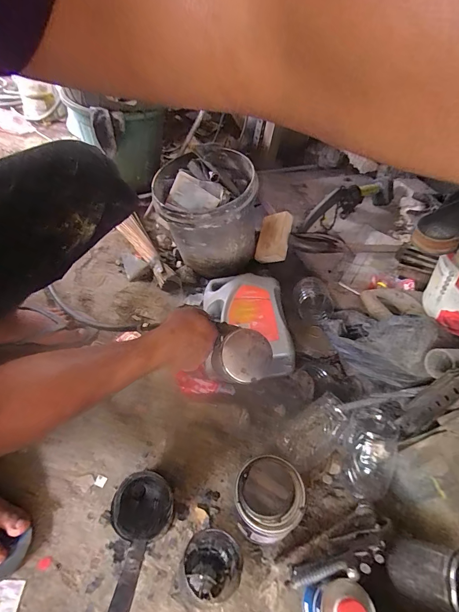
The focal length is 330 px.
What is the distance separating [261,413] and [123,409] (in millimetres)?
292

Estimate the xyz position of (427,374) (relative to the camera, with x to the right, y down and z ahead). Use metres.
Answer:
(0.374, 0.130, 0.621)

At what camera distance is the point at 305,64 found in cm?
14.3

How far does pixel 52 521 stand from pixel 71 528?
0.113 ft

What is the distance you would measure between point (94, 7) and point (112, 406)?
0.655m

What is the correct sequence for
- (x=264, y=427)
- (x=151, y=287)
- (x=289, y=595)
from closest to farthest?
1. (x=289, y=595)
2. (x=264, y=427)
3. (x=151, y=287)

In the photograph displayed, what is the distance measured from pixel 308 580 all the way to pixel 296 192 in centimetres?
102.4

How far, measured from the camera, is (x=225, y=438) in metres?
0.670

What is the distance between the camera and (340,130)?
16.4 cm

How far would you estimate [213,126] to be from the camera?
4.666ft

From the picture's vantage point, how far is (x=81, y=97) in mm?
902

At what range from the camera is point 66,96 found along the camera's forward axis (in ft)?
3.042

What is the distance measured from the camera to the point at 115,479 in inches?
23.60

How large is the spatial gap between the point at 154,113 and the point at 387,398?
0.983 meters

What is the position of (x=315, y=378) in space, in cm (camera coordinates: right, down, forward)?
(20.3, 17.1, 77.1)

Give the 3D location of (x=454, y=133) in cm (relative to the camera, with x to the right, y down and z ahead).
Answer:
(9.3, -7.1, 13.5)

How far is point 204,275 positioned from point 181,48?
2.659 ft

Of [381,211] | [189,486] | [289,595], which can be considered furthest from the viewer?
[381,211]

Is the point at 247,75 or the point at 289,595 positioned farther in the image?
the point at 289,595

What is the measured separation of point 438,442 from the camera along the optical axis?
1.669ft

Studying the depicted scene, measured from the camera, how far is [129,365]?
44.5 cm

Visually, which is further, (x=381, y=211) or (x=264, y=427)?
(x=381, y=211)

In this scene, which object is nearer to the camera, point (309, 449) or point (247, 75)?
point (247, 75)
